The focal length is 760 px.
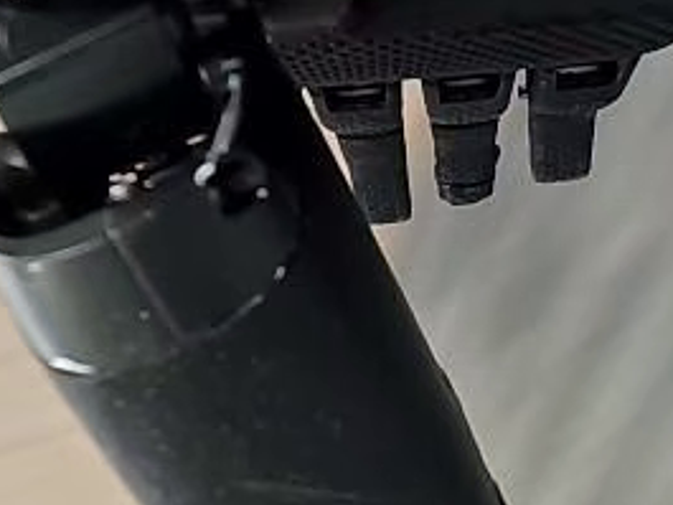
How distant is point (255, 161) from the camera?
62mm

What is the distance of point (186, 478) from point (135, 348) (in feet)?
0.045

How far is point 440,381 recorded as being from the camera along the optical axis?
0.250ft

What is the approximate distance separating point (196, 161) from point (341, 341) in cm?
2.0

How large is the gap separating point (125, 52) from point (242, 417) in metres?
0.031

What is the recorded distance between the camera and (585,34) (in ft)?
0.251

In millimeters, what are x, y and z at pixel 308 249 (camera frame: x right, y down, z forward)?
(-2, 0, 65)

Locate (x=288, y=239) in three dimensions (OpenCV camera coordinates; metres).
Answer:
(-0.004, -0.001, 0.064)

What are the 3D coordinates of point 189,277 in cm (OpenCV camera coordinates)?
(-1.2, 0.2, 6.1)

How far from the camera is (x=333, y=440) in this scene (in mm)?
67

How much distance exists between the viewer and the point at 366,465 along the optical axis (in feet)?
0.224

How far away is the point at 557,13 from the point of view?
7.0 cm

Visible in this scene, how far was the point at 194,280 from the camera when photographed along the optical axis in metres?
0.061

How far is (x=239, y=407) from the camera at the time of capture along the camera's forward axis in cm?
6.5

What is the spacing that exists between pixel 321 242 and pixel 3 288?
0.026m

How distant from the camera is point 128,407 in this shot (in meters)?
0.065
